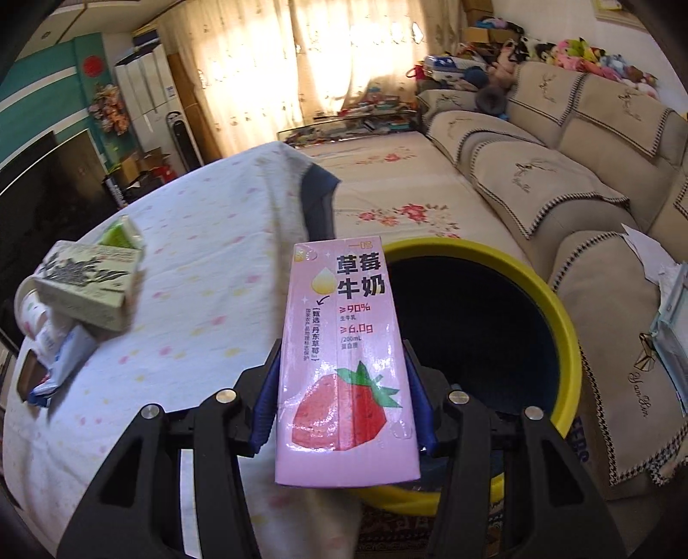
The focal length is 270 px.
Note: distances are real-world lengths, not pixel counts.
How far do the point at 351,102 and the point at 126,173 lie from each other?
2.169 m

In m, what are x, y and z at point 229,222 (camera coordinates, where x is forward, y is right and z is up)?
(0.256, -0.117, 0.062)

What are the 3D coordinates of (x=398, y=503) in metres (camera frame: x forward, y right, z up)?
(0.108, 0.032, -0.126)

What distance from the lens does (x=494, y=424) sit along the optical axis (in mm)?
65

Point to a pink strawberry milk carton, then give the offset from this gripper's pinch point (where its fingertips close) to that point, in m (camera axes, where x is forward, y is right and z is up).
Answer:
[344, 344], offset (-0.025, 0.000, 0.011)

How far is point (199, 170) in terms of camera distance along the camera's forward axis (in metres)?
0.375

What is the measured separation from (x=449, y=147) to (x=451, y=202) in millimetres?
477

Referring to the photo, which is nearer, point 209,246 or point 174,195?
point 209,246

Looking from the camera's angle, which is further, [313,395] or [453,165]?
[453,165]

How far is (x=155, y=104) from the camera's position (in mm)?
1585

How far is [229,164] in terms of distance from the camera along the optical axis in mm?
358

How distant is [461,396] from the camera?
75 millimetres

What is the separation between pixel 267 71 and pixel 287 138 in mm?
784

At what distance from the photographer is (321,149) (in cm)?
202.6

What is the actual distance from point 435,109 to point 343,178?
903mm

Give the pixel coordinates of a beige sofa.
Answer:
[559,181]

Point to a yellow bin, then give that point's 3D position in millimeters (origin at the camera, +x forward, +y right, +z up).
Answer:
[552, 300], at (172, 180, -16)

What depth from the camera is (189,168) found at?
6.620 feet

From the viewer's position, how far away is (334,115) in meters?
2.200

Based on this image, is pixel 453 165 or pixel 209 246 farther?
pixel 453 165
